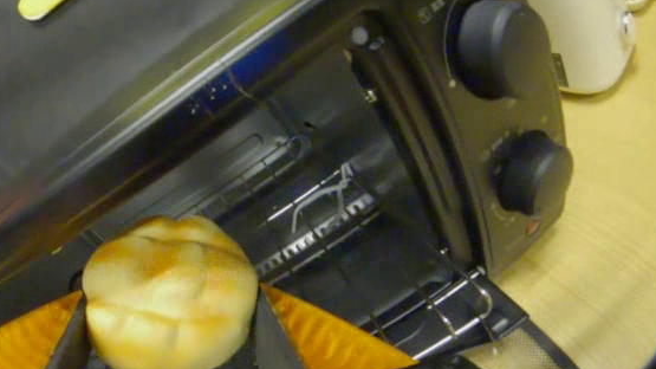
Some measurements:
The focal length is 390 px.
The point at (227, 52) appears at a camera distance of 3.1 inches.
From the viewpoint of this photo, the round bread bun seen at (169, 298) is 4.4 inches away.
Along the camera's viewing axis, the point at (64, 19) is 14.4 inches out.
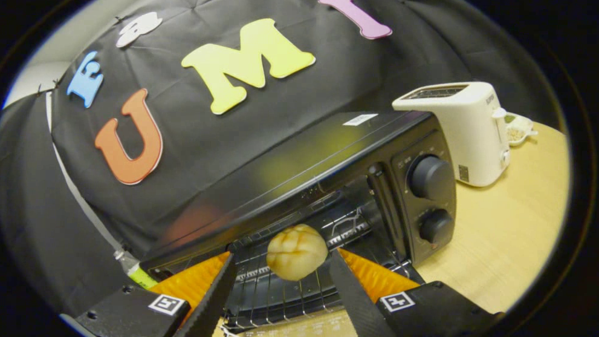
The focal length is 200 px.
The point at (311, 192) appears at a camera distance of 4.6 inches.
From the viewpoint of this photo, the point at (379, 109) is 20.5 inches away.
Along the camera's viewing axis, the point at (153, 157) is 19.4 inches out.
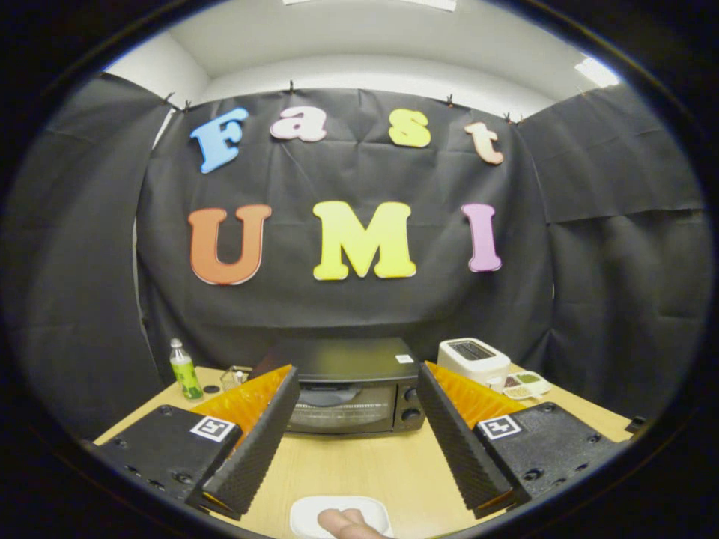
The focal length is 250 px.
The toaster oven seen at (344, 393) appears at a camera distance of 13.4 inches.
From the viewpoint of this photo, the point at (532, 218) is 36.2 inches away.
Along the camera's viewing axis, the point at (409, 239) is 33.5 inches out.
